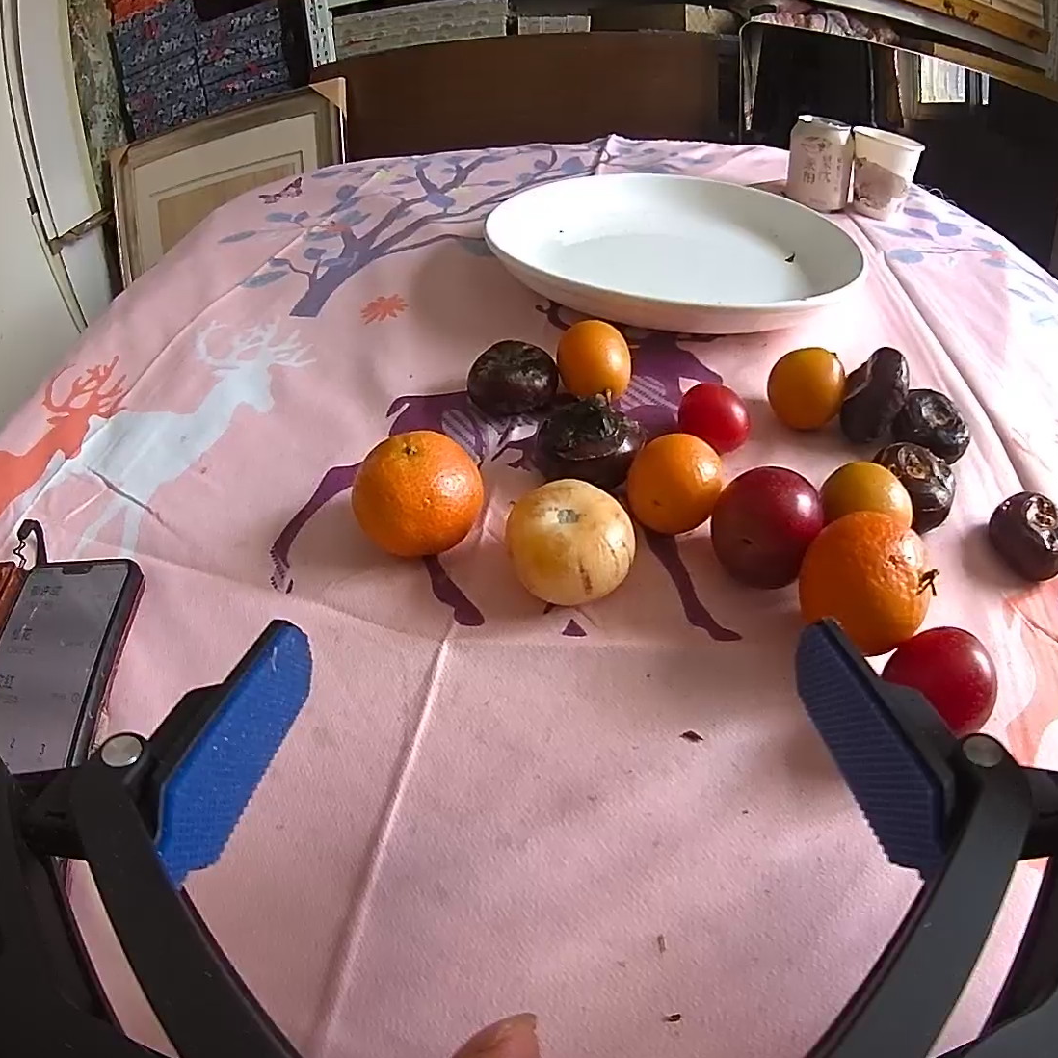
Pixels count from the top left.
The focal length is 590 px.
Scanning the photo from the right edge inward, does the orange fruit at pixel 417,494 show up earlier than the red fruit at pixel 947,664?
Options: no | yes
no

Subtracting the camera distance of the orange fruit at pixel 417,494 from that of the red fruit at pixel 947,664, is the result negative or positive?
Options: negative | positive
negative

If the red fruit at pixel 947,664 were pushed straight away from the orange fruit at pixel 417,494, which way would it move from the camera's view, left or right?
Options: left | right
right

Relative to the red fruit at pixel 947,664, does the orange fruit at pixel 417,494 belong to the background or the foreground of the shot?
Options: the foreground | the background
the background

